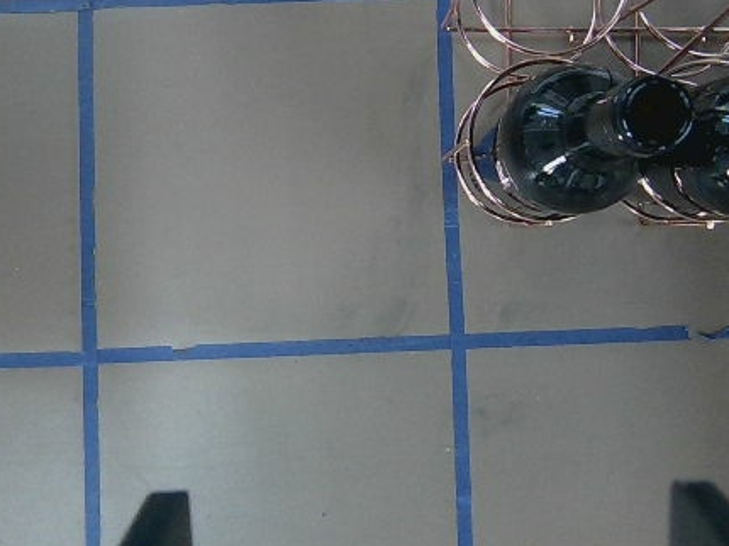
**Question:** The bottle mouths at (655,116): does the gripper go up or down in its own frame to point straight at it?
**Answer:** Up

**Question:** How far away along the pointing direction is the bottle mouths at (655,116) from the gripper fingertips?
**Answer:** 0.123 m

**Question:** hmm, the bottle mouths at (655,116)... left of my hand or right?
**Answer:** Right

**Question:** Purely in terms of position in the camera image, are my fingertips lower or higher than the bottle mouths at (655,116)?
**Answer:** Lower

